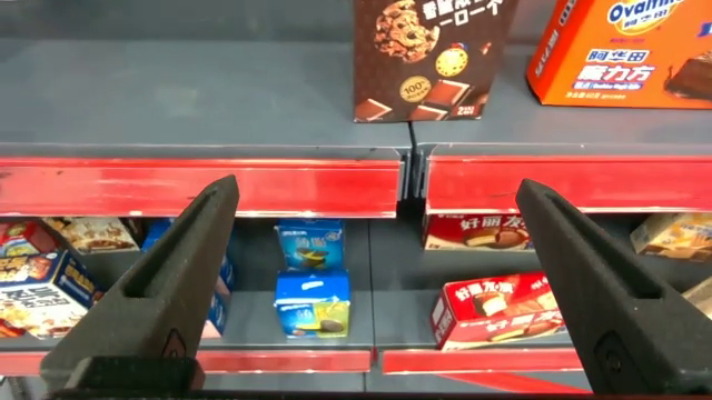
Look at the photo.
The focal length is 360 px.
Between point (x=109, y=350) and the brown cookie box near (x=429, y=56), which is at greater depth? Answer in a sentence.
Between point (x=109, y=350) and the brown cookie box near (x=429, y=56), the one lying at greater depth is the brown cookie box near (x=429, y=56).
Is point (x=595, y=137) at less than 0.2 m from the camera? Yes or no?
no
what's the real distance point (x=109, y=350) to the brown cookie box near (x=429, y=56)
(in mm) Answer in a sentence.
The straight-line distance between point (x=109, y=350) and the brown cookie box near (x=429, y=56) is 206 mm.
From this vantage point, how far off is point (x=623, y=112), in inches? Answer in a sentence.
Seen from the camera, point (x=623, y=112) lies at a depth of 10.0 in.
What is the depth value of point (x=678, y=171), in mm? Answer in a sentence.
Measured from the camera, point (x=678, y=171) is 232 mm away.
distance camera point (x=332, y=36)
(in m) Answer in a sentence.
Point (x=332, y=36) is at a depth of 0.329 m.
